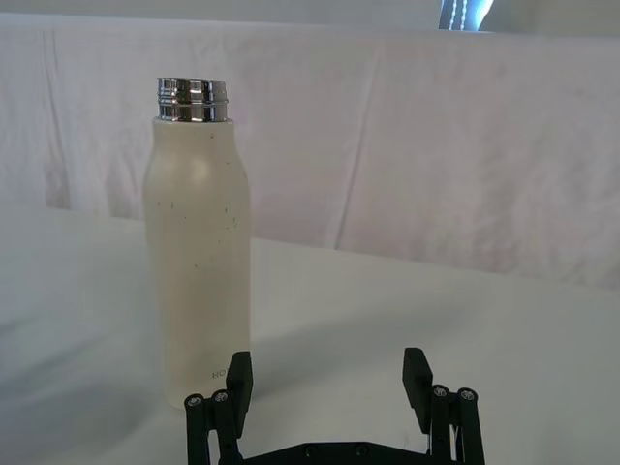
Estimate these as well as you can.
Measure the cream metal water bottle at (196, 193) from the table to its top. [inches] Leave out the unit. 8.7
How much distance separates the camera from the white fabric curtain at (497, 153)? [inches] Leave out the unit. 21.0
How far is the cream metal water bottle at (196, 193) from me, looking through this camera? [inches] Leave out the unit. 8.4
